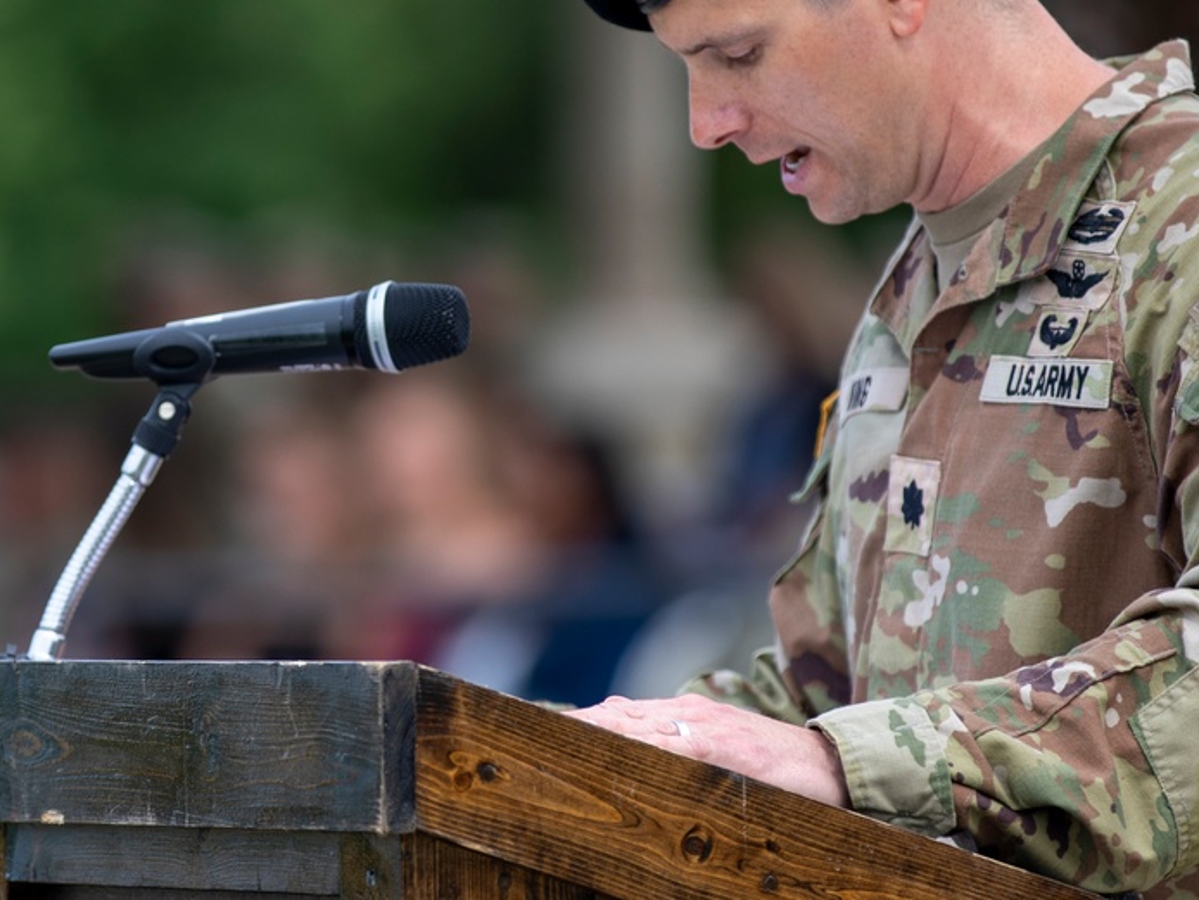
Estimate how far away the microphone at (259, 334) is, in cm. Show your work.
Edge pixels: (53, 348), (470, 324)
Actual size parallel to the image plane ≈ 22.1 cm
Size in the image = √((470 − 53)² + (348 − 324)²) = 418 px
Focal length ≈ 11380 px
Distance = focal length × actual size ÷ size in the image = 11380 × 22.1 ÷ 418 = 601.7 cm
